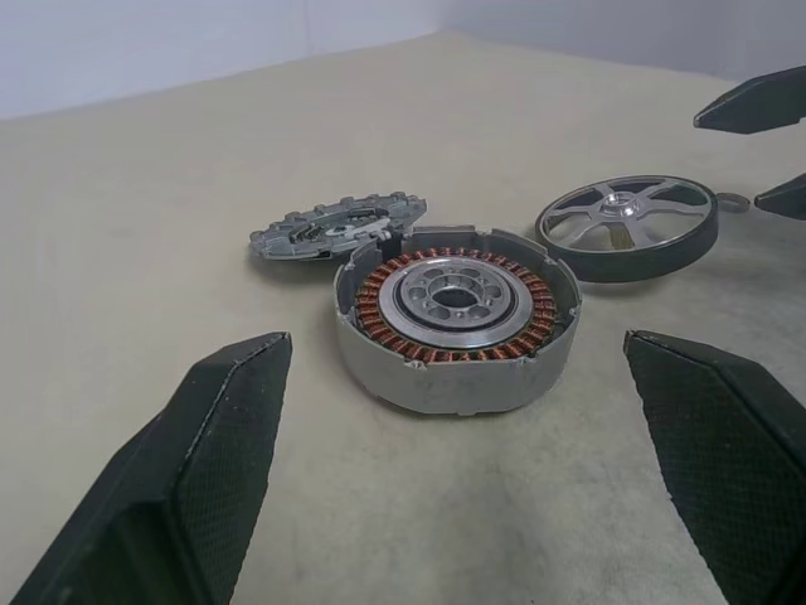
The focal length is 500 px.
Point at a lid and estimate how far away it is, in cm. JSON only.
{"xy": [338, 224], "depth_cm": 25.1}
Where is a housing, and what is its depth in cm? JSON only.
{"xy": [456, 315], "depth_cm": 18.5}
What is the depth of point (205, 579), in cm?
6.2
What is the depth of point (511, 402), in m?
0.168
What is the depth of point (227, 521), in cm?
6.8
